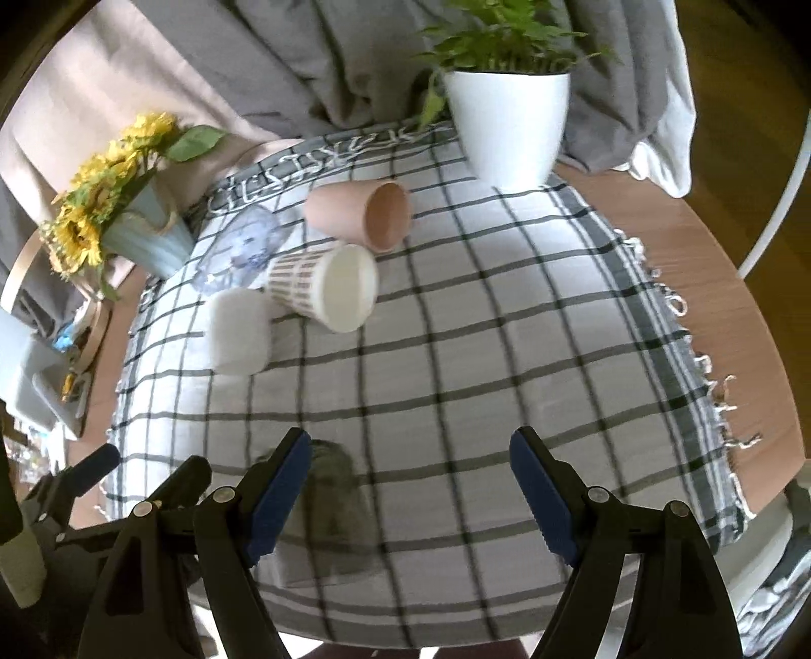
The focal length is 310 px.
Q1. If the white planter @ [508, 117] and the white cup were packed into a tray keeping their left-to-right order from the photo, which end would the white planter go in, right or left?
A1. right

Q2. If the white planter were knocked directly away from the white cup, would it slide toward the right or left edge of the picture?
A2. right

Q3. If this photo were rotated 180 degrees, which would then sit nearer the top edge, the white cup or the white planter?
A3. the white cup

Q4. Does a band rising from the image's bottom edge touch the white planter before it touches the white cup?
A4. no

